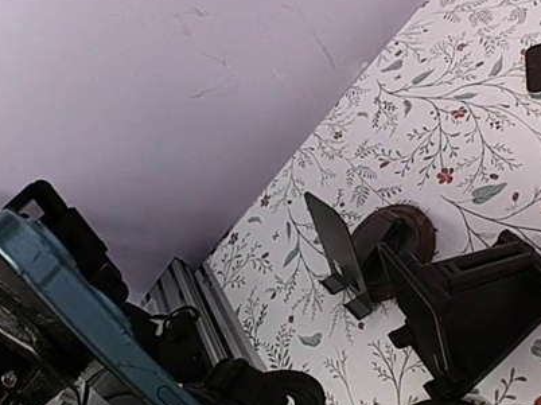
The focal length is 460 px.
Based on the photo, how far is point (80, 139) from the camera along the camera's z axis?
1.838 ft

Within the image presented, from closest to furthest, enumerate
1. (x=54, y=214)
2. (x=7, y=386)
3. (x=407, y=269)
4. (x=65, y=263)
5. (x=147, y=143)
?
(x=65, y=263) → (x=7, y=386) → (x=54, y=214) → (x=407, y=269) → (x=147, y=143)

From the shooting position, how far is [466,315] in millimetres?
295

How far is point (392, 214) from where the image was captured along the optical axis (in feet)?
1.262

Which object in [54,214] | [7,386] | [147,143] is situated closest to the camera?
[7,386]

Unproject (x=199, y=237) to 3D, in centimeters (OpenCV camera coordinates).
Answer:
(-10.6, 5.2, 68.0)

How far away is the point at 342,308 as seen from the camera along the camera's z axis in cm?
39.5

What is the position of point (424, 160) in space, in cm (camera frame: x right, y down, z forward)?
(14.7, -4.1, 42.2)

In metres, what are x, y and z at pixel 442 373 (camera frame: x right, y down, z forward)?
(0.111, 0.108, 0.266)

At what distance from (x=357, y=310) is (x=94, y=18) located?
45.2 cm

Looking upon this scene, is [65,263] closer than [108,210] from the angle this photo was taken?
Yes

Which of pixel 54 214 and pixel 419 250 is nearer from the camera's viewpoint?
pixel 54 214

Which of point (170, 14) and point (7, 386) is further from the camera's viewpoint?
point (170, 14)

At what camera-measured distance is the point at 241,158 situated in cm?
65.6

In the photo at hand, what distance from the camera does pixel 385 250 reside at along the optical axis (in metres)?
0.265

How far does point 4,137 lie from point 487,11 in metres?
0.612

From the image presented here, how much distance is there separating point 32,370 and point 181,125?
490mm

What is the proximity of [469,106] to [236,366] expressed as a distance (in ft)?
1.241

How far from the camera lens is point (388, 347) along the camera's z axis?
33.9 cm

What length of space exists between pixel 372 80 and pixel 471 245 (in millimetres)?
295

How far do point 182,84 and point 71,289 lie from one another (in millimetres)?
544

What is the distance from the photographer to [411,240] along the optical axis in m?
0.368

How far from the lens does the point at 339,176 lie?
504 millimetres
